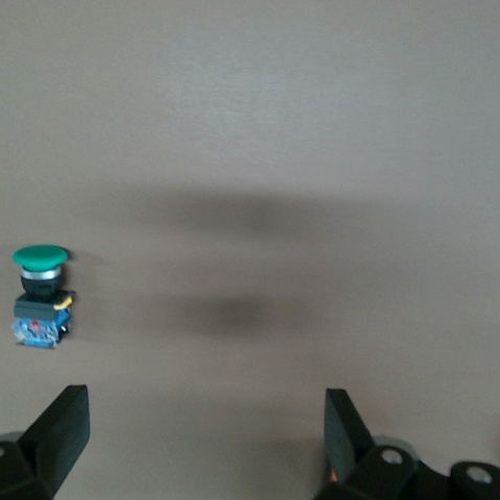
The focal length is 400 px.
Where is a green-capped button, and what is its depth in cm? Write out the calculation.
Pixel: (39, 257)
Edges: (13, 258), (67, 258)
Apparent size = 67 − 13 = 54 px
Physical size ≈ 3.9 cm
Distance = focal length × physical size ÷ apparent size = 400 × 3.9 ÷ 54 = 28.9 cm
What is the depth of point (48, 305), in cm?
30.8
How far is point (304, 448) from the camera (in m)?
0.364
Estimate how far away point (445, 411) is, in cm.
34.7
